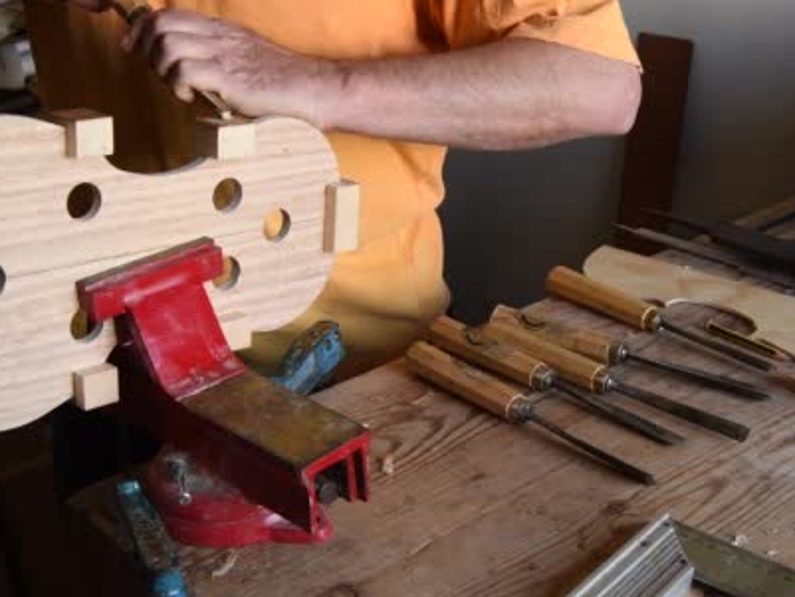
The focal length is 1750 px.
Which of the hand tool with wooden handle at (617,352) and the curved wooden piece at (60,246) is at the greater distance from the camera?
The hand tool with wooden handle
